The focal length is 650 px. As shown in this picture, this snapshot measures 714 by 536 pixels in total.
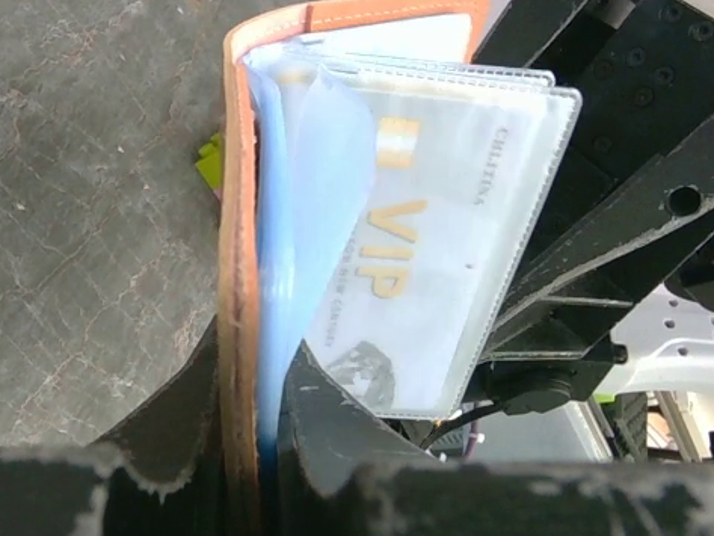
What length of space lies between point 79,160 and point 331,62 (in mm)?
223

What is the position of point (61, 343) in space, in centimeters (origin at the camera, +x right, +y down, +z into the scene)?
(-13.0, 3.3, 27.3)

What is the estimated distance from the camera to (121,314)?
304mm

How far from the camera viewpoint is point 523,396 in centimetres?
44.6

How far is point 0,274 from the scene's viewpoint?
10.03 inches

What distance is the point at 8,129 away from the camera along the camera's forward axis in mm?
272

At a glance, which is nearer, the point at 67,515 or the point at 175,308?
the point at 67,515

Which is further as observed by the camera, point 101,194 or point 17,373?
point 101,194

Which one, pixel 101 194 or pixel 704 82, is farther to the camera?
pixel 101 194

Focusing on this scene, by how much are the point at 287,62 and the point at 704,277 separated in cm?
26.0

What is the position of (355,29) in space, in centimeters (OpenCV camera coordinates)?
(-0.1, -5.0, 13.6)

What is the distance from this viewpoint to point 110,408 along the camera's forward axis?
0.288 meters

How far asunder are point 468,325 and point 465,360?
10mm

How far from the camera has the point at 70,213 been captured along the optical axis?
29.2 centimetres

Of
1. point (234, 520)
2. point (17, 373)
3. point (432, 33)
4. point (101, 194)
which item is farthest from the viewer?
point (101, 194)

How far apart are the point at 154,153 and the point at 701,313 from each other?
0.356m

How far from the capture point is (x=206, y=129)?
392mm

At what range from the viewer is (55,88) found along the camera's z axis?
0.300m

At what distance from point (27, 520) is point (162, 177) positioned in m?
0.338

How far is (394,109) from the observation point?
0.433 feet

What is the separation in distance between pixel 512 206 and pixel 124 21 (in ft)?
0.945

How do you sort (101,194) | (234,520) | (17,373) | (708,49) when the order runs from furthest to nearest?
1. (101,194)
2. (17,373)
3. (708,49)
4. (234,520)

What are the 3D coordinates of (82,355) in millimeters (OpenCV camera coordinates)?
(-124, 40, 281)
